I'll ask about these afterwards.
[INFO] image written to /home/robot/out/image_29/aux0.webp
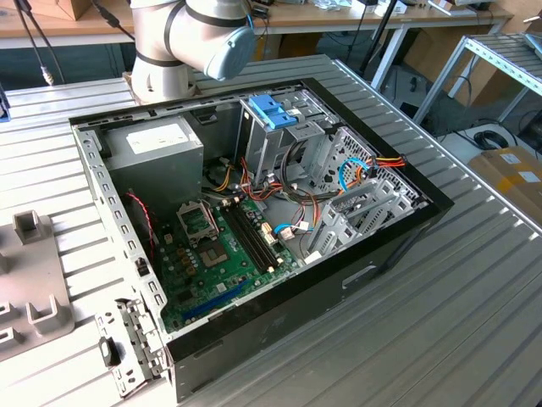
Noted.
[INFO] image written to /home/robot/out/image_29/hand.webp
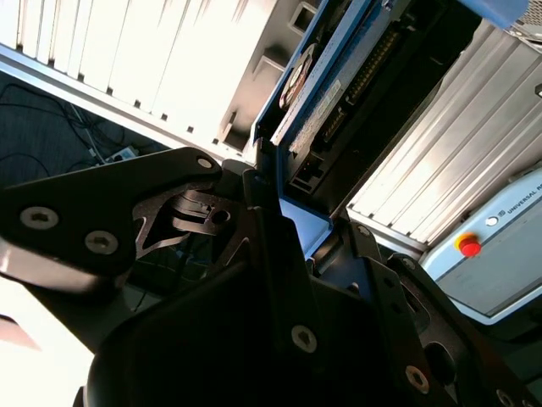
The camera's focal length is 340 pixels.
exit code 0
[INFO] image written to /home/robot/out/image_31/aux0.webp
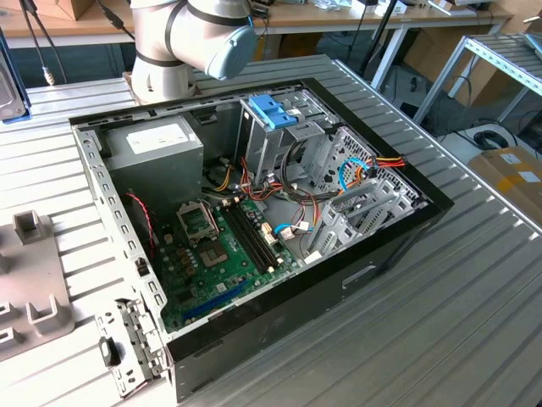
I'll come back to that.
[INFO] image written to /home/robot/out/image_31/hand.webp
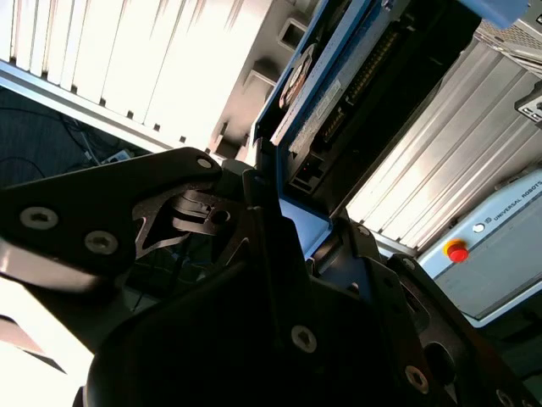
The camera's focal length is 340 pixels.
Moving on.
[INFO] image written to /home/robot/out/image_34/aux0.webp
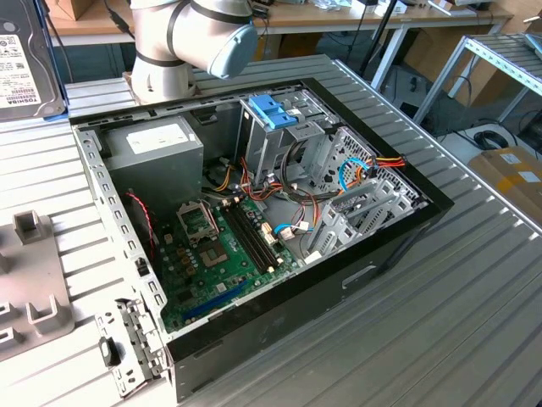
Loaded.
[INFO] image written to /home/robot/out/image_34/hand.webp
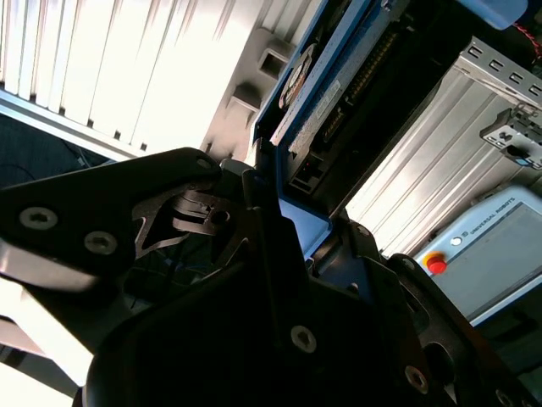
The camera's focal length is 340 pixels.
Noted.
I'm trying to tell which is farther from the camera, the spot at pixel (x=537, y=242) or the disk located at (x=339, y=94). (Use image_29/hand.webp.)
The spot at pixel (x=537, y=242).
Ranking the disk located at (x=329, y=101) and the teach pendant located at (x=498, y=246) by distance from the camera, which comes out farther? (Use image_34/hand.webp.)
The teach pendant.
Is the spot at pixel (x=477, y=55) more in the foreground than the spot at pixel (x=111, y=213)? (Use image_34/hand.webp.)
Nope.
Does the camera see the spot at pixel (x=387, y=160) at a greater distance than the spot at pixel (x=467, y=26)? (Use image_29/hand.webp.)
Yep.
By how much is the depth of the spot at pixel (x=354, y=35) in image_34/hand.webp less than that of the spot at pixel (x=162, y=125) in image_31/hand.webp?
14.4in.
